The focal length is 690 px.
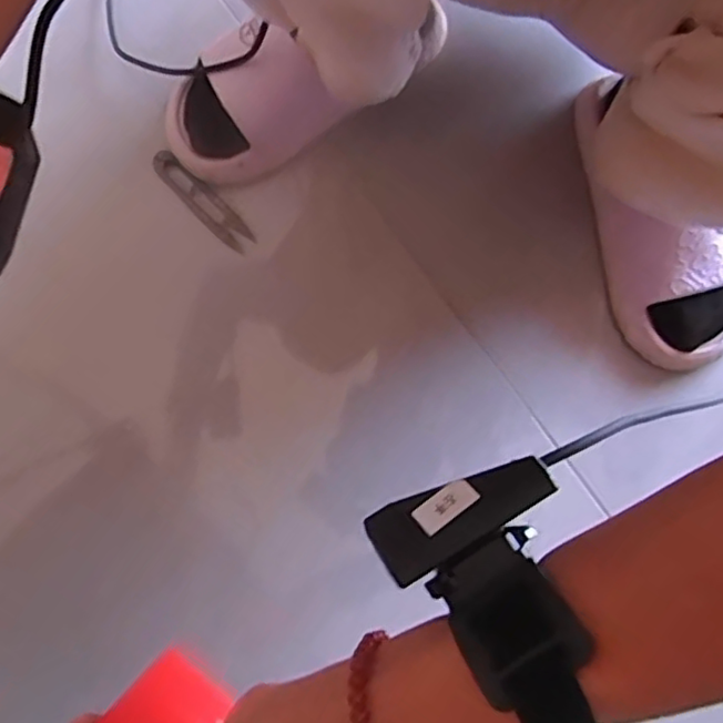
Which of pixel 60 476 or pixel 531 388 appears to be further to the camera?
pixel 60 476

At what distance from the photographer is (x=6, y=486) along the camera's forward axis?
73.1 centimetres

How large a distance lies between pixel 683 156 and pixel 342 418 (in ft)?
1.703

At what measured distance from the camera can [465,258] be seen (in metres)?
0.564

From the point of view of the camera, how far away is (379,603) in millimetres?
645

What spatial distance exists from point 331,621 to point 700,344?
408mm

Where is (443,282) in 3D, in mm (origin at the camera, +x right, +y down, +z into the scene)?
(67, -65, 566)

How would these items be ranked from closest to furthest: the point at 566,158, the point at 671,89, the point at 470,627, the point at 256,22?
the point at 470,627 → the point at 671,89 → the point at 256,22 → the point at 566,158

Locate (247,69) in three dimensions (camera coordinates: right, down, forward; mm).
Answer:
(-82, -210, 494)

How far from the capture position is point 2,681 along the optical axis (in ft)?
2.050

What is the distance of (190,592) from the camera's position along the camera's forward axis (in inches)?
27.86

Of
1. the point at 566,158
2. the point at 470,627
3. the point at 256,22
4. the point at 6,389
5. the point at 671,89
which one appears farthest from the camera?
the point at 6,389

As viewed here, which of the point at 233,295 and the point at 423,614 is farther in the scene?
the point at 233,295

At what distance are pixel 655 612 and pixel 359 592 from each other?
1.624ft

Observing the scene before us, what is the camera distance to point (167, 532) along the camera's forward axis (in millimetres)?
754

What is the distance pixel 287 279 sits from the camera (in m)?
0.833

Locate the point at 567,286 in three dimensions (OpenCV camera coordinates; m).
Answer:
(0.163, -0.059, 0.545)

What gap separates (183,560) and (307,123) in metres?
0.470

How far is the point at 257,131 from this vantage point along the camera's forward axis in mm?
513

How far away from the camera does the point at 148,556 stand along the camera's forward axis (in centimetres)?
73.4

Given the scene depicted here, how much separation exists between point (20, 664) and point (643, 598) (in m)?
0.627

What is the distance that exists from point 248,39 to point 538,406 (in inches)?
13.69

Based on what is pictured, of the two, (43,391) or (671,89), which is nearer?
(671,89)
